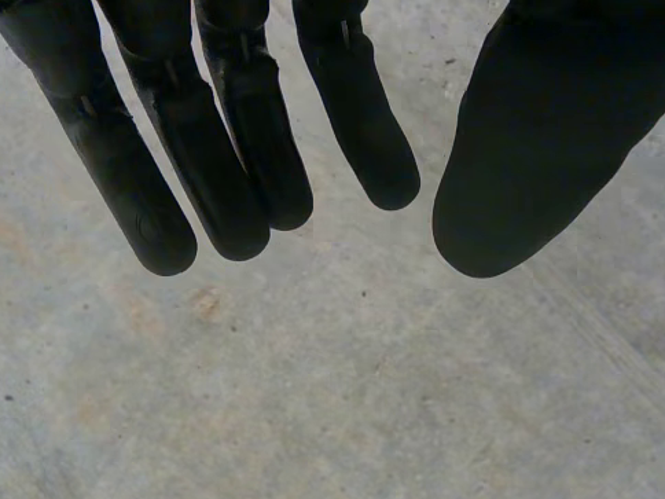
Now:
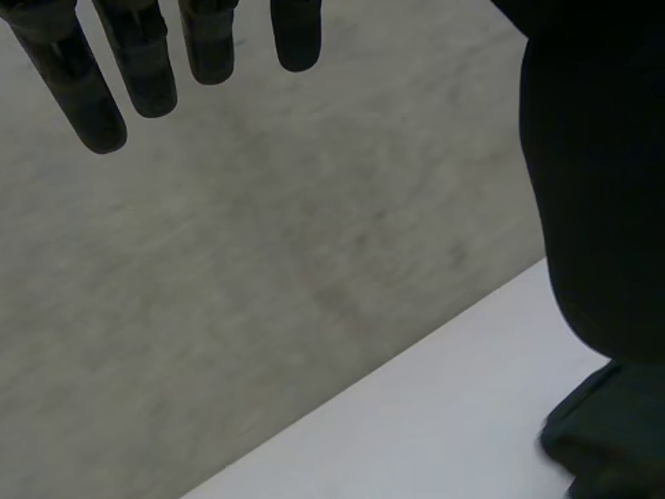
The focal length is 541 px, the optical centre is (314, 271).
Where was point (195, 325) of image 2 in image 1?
[489, 414]
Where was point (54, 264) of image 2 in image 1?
[311, 377]
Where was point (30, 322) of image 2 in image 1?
[302, 450]
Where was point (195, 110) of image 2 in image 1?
[421, 156]
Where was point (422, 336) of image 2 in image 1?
out of view
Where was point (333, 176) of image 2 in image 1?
[611, 184]
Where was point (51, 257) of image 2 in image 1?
[306, 370]
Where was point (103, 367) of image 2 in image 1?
[394, 489]
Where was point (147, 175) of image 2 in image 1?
[387, 247]
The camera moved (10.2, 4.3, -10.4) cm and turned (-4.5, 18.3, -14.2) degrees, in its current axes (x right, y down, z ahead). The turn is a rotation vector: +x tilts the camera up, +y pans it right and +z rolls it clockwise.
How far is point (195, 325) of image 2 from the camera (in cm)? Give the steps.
In image 1: (489, 414)
Lens distortion: small
Without the rotation = (489, 414) rotated by (4.5, -18.3, 14.2) degrees = (278, 380)
Disparity in x = 278 - 195 = 83 px
Pixels from centre = 278 - 314 = -36 px
Depth = (focal length · move right - pixels from centre · move ahead) / disparity = (541 · 10.2 - (-36) · (-10.4)) / 83 = (5518.2 - 374.4) / 83 = 5143.8 / 83 = 62.0 cm
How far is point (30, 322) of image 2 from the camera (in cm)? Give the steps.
In image 1: (302, 450)
Lens distortion: small
Without the rotation = (302, 450) rotated by (4.5, -18.3, 14.2) degrees = (84, 384)
Disparity in y = 384 - 322 = 62 px
Pixels from centre = 384 - 271 = 113 px
Depth = (focal length · move down - pixels from centre · move ahead) / disparity = (541 · 4.3 - 113 · (-10.4)) / 62 = (2326.3 - (-1175.2)) / 62 = 3501.5 / 62 = 56.5 cm
